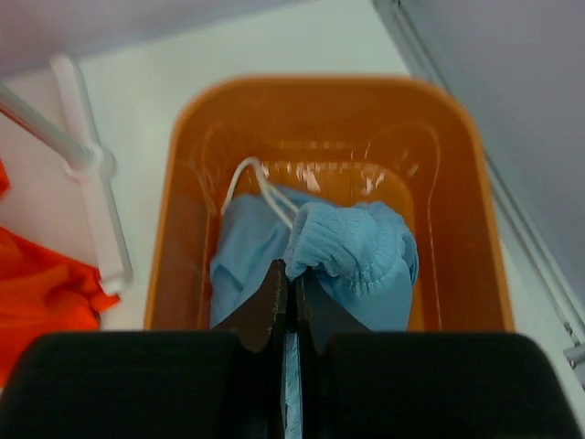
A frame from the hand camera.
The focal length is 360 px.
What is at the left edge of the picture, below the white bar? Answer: Bright orange-red fabric
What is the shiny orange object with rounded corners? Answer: It is an open plastic bin.
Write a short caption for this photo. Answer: A black gripper holds a light blue cloth item over an orange bin on a white surface.
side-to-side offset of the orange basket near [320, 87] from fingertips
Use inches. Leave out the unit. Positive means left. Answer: -1.0
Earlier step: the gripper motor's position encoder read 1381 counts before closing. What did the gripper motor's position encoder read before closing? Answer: It read 1381 counts.
